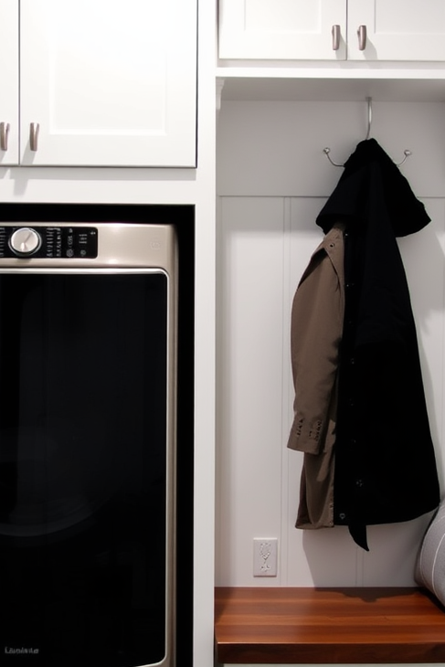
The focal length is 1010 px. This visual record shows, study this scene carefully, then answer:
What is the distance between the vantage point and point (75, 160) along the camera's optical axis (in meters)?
2.49

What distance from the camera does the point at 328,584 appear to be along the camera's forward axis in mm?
2976

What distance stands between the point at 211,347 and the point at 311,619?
2.57 feet

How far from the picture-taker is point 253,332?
9.69 feet

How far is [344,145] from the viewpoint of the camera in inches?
118

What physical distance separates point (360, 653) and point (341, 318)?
2.92 feet

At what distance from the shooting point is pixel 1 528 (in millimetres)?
2435

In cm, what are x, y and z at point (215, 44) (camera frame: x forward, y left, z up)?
(254, 2, 71)

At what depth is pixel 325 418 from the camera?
2.77 m

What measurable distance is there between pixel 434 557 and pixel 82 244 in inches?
49.9

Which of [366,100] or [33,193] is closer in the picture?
[33,193]

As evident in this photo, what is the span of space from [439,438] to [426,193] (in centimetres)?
72

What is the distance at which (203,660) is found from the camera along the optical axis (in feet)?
8.20

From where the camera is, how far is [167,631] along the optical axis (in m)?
2.48

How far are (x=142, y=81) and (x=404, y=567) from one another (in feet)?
5.18

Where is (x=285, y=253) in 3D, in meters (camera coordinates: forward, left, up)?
(2.97, -0.18, 0.23)

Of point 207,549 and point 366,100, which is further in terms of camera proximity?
point 366,100

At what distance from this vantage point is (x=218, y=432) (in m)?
2.94

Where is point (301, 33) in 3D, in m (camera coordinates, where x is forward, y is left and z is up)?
(2.77, -0.21, 0.79)

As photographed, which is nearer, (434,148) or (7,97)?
(7,97)

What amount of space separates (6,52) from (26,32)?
67 mm
